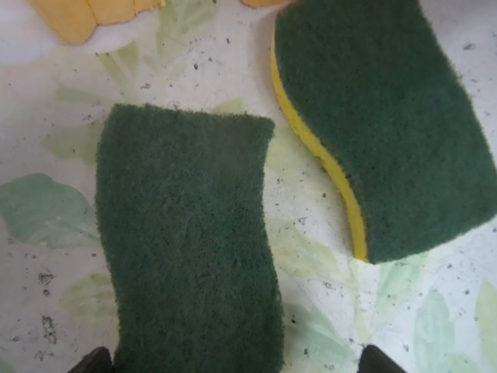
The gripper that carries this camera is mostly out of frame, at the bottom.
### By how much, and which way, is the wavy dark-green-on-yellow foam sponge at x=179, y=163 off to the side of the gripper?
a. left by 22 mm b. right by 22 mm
a

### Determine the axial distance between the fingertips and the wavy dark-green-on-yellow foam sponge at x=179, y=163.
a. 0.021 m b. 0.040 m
b

